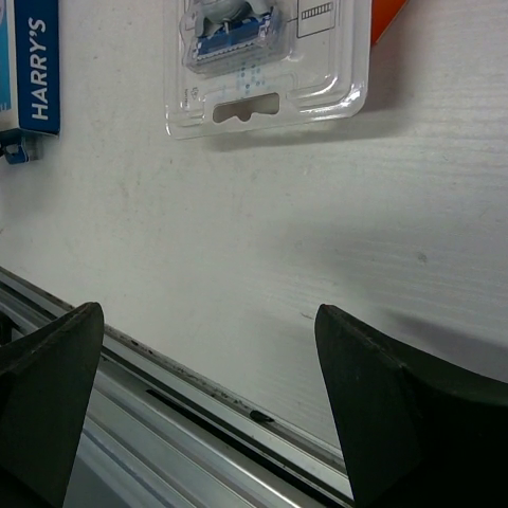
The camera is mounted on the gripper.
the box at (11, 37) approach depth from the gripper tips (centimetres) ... 23.8
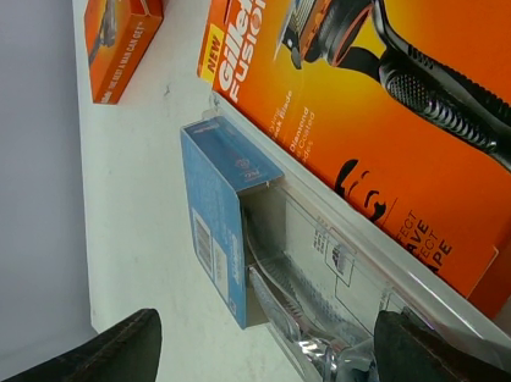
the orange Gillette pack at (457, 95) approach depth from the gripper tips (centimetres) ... 2.7
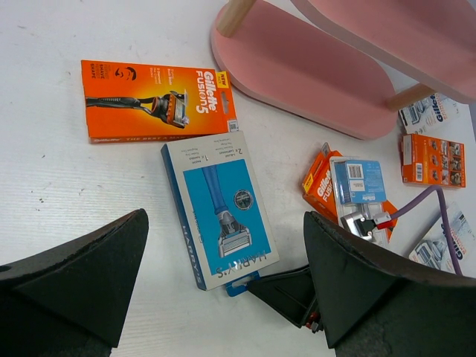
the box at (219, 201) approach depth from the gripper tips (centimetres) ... 13.9
